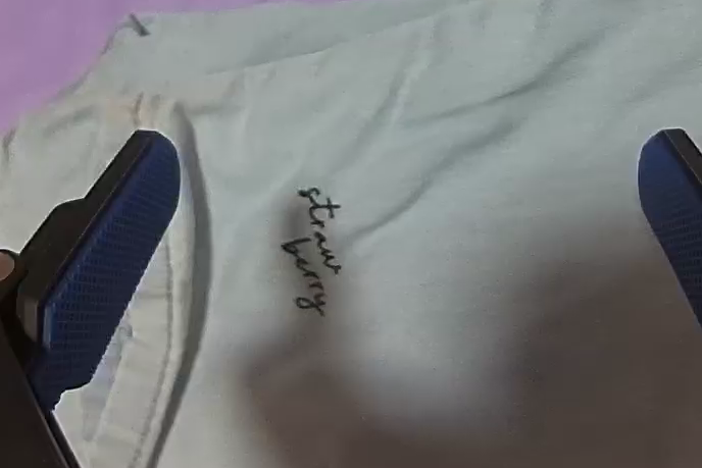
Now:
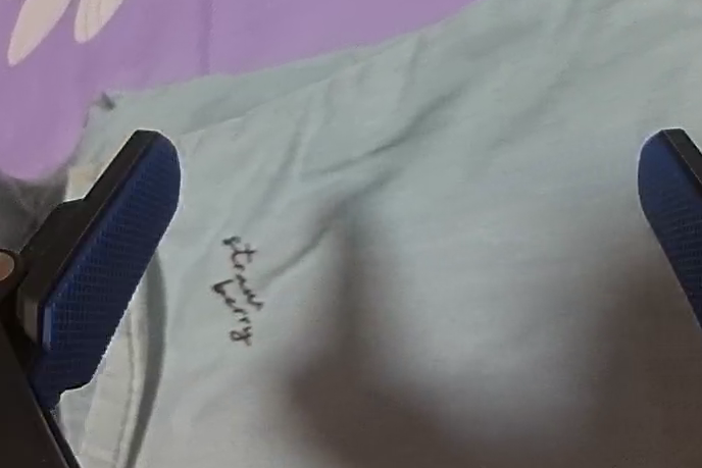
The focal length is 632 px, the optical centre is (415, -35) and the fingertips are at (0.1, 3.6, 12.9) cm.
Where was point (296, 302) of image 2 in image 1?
[381, 267]
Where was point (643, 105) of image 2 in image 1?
out of view
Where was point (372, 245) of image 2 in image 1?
[481, 204]
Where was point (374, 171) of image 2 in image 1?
[493, 121]
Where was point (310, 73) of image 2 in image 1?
[404, 11]
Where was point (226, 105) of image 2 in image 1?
[293, 41]
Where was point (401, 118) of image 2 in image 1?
[531, 64]
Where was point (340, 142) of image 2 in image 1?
[451, 86]
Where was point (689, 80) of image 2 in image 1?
out of view
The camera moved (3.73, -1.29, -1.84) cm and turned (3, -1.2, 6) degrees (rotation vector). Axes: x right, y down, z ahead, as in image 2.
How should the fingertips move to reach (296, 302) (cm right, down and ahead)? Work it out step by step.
Same point in image 1: (381, 267)
Lens distortion: too large to triangulate
Depth by eye: about 16.1 cm
Right of the camera: about -3.4 cm
Down from the camera: about 9.7 cm
From the fingertips = (right, down, depth) - fingertips = (-3.4, 9.7, 16.1) - (0.1, 3.6, 12.9) = (-3.5, 6.1, 3.2) cm
If I closed now, would that point be between the fingertips? no
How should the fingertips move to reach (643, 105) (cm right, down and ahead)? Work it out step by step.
Same point in image 1: out of view, so can't triangulate
Depth by eye: about 14.6 cm
Right of the camera: about 5.6 cm
Down from the camera: about 3.5 cm
From the fingertips = (right, down, depth) - fingertips = (5.6, 3.5, 14.6) - (0.1, 3.6, 12.9) = (5.5, -0.1, 1.7) cm
If I closed now, would that point be between the fingertips? no
